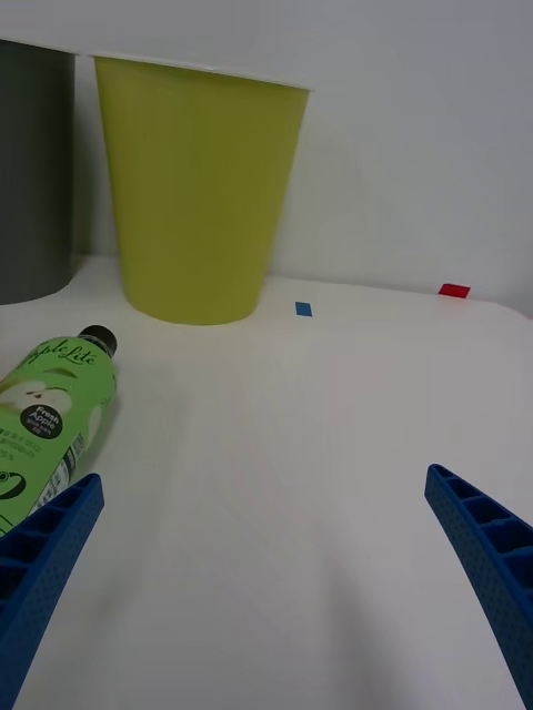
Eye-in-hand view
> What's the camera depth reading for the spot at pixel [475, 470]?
The camera is 326 millimetres from the spot at pixel [475, 470].
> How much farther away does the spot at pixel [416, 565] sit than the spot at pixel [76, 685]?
Approximately 71 millimetres.
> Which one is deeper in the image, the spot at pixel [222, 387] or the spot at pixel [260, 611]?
The more distant is the spot at pixel [222, 387].
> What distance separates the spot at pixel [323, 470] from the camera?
It's 305 millimetres away.
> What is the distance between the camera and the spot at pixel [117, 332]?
That's 425 millimetres.
